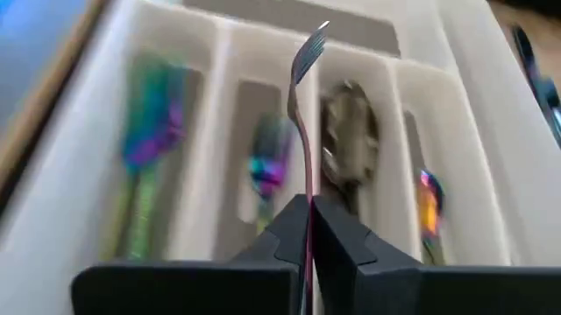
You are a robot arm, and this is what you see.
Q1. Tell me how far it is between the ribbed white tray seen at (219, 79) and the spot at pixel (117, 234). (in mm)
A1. Approximately 109 millimetres.

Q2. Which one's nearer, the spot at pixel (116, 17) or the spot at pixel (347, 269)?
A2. The spot at pixel (347, 269).

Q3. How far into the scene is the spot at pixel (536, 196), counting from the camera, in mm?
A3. Approximately 200 millimetres.

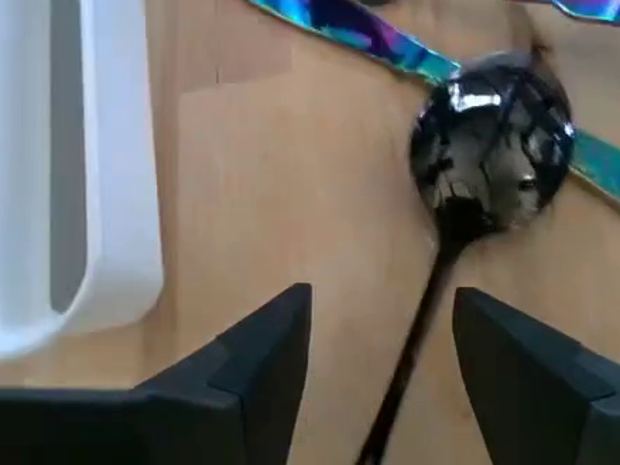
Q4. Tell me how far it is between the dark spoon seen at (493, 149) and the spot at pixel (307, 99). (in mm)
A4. Approximately 68 millimetres.

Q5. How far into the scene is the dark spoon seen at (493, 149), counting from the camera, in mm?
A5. Approximately 120 millimetres.

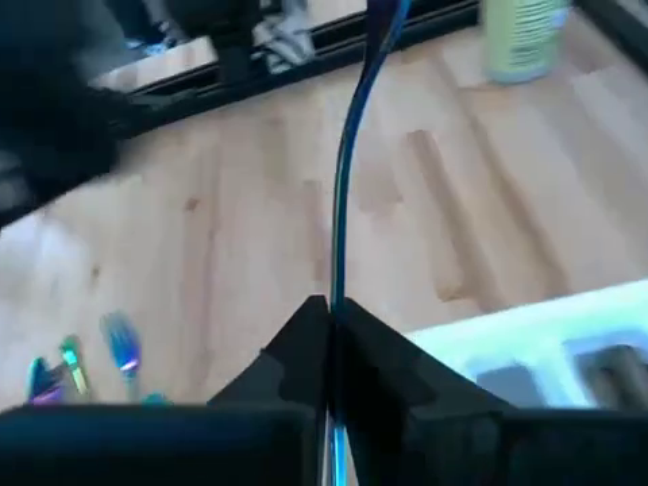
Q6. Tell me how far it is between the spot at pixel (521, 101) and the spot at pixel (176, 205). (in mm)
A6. Approximately 356 millimetres.

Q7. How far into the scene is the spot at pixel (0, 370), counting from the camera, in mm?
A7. Approximately 388 millimetres.

